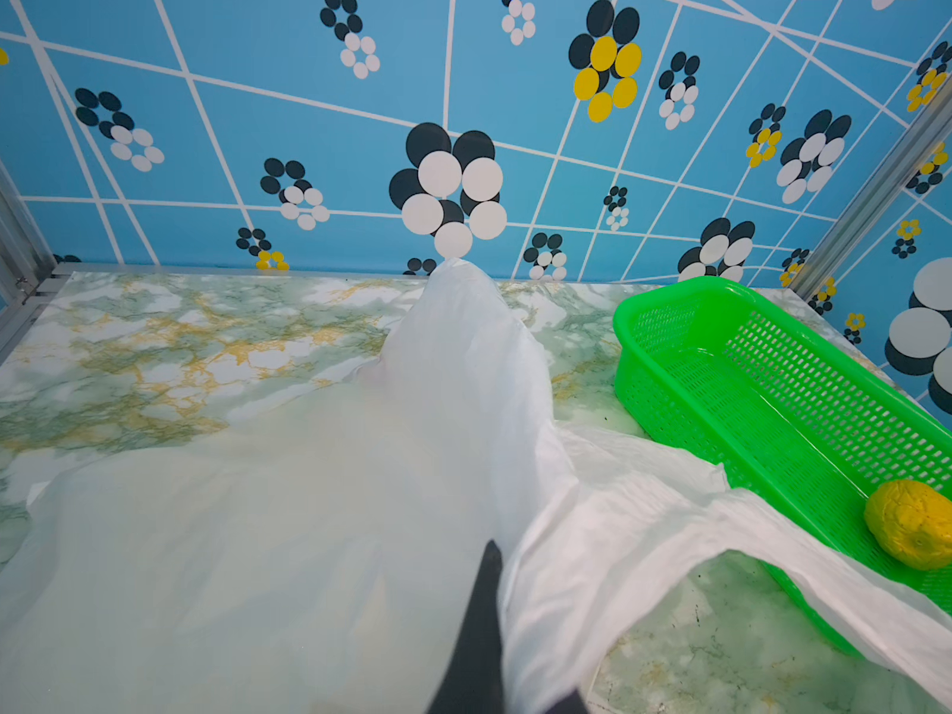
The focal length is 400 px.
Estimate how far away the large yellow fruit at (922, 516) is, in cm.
35.9
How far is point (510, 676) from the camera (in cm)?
6.6
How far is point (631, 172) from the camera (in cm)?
57.6
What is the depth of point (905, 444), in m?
0.427
